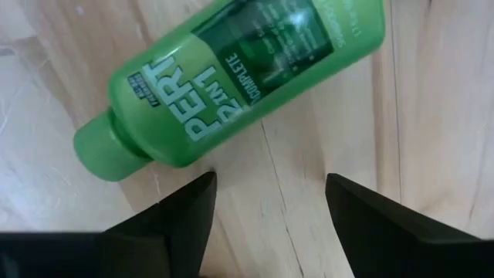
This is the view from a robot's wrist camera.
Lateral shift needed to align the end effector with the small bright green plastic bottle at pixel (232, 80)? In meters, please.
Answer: Should be 0.015 metres to the left.
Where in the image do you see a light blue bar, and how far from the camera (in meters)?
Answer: I can't see the light blue bar here.
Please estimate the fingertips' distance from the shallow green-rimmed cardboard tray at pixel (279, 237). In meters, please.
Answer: I'd need a view that shows the shallow green-rimmed cardboard tray, and this one doesn't.
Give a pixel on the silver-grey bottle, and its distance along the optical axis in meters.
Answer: No silver-grey bottle in view, so I can't say.
